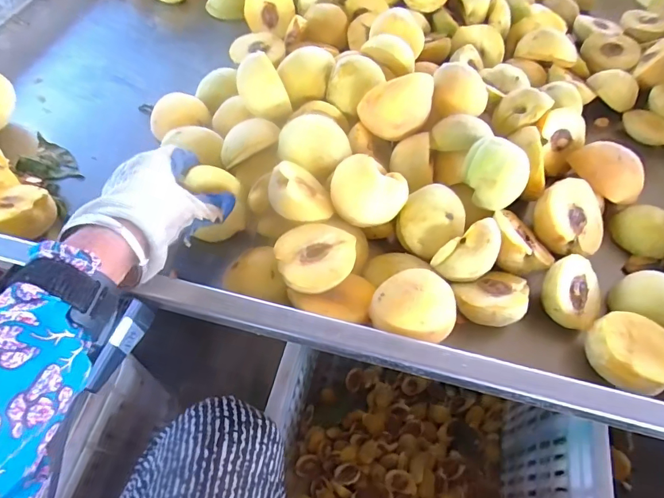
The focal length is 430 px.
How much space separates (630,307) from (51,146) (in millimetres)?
603

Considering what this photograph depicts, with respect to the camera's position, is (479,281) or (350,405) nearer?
(479,281)

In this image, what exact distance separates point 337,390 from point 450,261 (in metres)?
0.429

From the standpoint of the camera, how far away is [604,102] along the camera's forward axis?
0.554 metres

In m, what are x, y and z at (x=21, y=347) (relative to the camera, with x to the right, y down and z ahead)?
(-0.162, 0.051, 0.226)

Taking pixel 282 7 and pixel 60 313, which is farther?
pixel 282 7

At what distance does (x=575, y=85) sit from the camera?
0.534 meters

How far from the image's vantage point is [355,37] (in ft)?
1.922

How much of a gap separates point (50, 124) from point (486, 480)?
75.7 centimetres

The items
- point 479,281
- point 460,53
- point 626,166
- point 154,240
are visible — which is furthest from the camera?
point 460,53

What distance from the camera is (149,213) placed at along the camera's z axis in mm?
312

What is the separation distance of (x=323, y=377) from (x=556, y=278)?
18.68 inches

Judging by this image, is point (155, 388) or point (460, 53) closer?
point (460, 53)

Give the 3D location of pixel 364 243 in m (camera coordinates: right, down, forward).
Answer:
(0.030, -0.005, 0.401)

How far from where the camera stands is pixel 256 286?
371mm

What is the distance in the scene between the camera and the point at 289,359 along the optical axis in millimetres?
488

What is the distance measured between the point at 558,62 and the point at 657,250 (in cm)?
26.7

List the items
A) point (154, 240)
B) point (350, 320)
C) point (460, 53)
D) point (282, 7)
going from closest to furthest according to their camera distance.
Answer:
point (154, 240) → point (350, 320) → point (460, 53) → point (282, 7)

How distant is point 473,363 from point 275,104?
306 millimetres

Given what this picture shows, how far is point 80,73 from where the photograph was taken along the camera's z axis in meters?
0.568

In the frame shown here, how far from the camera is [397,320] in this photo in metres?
0.326

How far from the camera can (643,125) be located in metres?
0.537

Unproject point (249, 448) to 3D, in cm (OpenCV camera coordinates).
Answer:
(-6.5, 15.7, 33.9)
